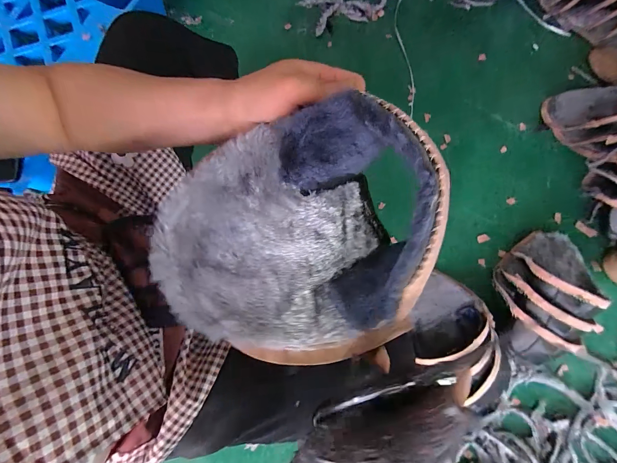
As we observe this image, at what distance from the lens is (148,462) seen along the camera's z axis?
1.026 ft

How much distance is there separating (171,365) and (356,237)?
0.243 meters

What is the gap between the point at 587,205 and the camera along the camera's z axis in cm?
75.4

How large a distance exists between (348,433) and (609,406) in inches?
33.53

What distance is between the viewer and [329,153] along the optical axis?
22.9cm

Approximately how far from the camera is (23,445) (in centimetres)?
16.8

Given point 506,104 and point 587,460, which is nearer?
point 587,460

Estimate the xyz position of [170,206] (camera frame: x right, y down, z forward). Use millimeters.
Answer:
(-116, -21, 253)

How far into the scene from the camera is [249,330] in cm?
26.0

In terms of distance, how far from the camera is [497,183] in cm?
79.9

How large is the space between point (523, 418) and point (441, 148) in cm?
67.4

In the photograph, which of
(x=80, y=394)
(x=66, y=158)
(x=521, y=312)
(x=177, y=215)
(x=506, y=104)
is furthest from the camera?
(x=506, y=104)

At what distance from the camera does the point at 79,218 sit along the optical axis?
0.350 m

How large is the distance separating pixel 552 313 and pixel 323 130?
0.676 metres

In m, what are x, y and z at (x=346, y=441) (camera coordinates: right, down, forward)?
(0.025, 0.137, 0.195)

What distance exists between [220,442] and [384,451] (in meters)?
0.232

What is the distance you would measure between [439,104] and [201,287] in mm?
831

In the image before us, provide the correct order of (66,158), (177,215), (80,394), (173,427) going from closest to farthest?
(80,394), (177,215), (173,427), (66,158)

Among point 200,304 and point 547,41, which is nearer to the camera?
point 200,304

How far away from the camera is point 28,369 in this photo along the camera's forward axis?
7.42 inches

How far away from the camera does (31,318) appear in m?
0.201

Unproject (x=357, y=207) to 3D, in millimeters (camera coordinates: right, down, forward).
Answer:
(46, -23, 285)

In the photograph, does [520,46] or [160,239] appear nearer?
[160,239]
